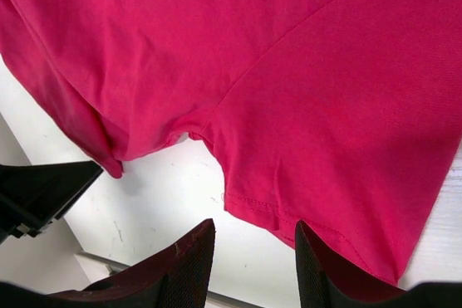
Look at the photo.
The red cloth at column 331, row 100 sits 0.080 m from the gripper's fingertips.
